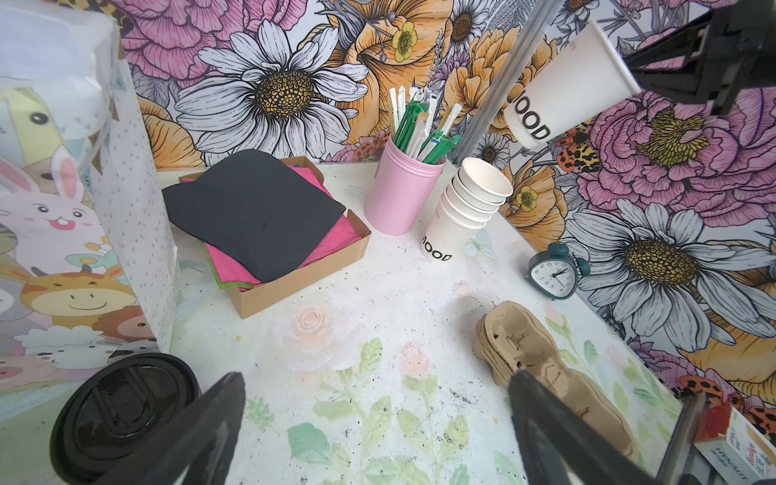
Looking at the black lid located at (121,411) and the black napkin located at (252,214), what sits nearer the lens is the black lid.
The black napkin located at (252,214) is roughly 18 cm across.
